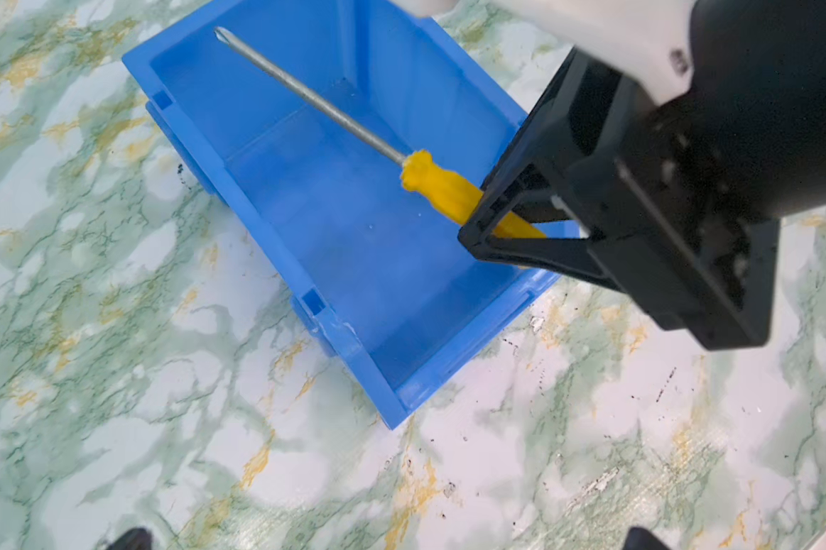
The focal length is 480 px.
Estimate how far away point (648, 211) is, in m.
0.106
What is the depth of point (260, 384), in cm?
32.3
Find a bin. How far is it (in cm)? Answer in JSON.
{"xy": [335, 238], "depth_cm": 35.3}
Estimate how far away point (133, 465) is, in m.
0.308
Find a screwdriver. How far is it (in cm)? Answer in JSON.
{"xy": [439, 182], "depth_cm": 20.3}
